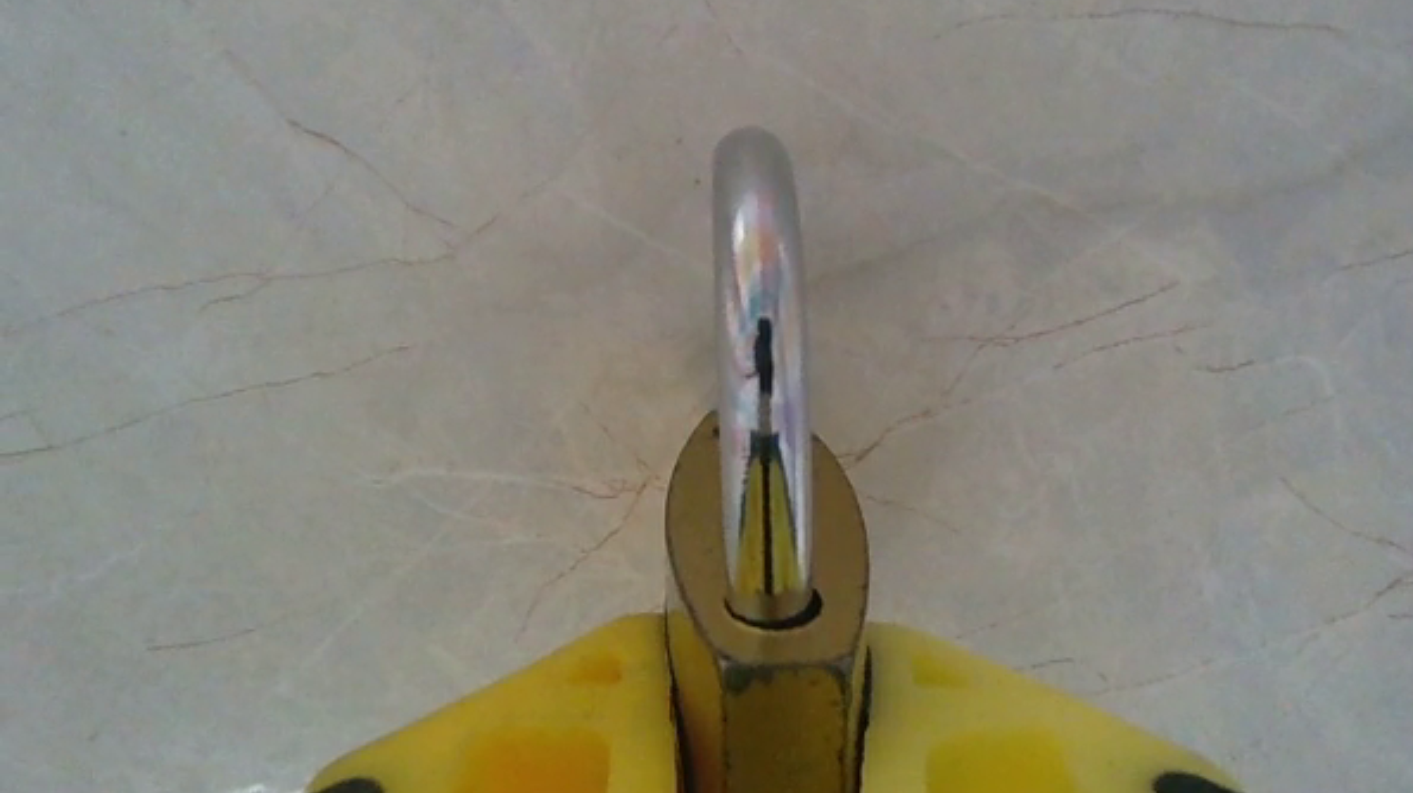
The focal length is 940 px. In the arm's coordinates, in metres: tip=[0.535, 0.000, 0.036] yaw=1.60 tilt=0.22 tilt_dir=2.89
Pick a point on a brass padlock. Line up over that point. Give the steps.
Brass padlock: pixel (765, 563)
Going straight down, the gripper lands at: (763, 677)
Offset right in the picture ≈ -0.001 m
Offset up in the picture ≈ 0.021 m
Picture right, in the arm's axes = (cos(yaw), sin(yaw)) = (cos(1.60), sin(1.60)) = (-0.029, 1.000)
Picture up, in the arm's axes = (-sin(yaw), cos(yaw)) = (-1.000, -0.029)
Move = offset right × picture right + offset up × picture up = -0.001 × (-0.029, 1.000) + 0.021 × (-1.000, -0.029) = (-0.021, -0.002) m
New position = tip + move = (0.535, 0.000) + (-0.021, -0.002) = (0.514, -0.002) m
Length of the move = √((-0.021)² + (-0.002)²) = 0.021 m
Lined up before the move (within 0.02 m)? 0.021 ≥ 0.02, so no
